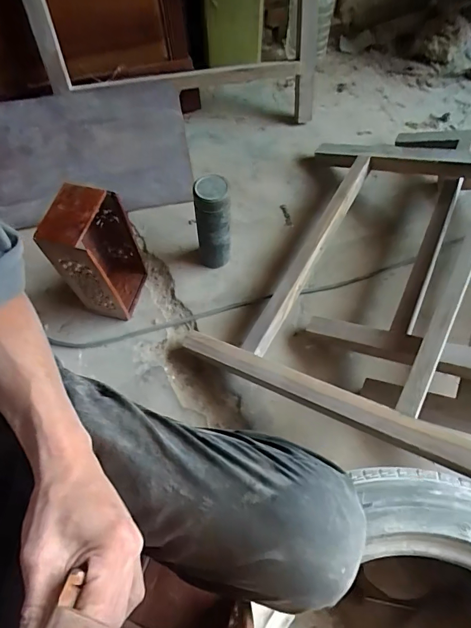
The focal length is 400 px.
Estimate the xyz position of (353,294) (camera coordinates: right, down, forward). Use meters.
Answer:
(0.259, -0.043, 0.886)

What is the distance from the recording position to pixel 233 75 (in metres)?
1.067

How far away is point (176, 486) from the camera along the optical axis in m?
0.324

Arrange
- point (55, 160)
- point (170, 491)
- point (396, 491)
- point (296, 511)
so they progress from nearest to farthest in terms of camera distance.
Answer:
point (296, 511) → point (170, 491) → point (396, 491) → point (55, 160)

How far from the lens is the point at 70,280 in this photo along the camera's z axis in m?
0.751

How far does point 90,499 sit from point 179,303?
1.996ft

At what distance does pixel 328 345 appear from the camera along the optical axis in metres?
0.798

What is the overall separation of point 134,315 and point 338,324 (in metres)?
0.424

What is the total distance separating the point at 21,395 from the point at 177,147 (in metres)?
0.802

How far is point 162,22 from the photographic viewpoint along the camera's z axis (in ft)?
3.164

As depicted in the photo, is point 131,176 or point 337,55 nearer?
point 131,176

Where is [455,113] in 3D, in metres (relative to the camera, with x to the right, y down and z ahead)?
(0.666, -0.607, 1.219)

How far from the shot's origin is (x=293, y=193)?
101.2 centimetres

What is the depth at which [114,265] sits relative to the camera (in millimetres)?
873

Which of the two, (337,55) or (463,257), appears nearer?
(463,257)

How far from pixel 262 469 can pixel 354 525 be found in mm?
78

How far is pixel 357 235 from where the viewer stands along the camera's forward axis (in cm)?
97.1

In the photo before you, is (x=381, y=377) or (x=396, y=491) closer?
(x=396, y=491)

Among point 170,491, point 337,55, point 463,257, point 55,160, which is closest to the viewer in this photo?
point 170,491

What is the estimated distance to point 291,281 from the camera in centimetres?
81.3

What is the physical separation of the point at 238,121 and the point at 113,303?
705mm

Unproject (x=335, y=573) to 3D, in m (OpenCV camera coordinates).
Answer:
(0.071, 0.184, 0.287)

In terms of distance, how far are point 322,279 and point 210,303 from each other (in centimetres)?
25.3
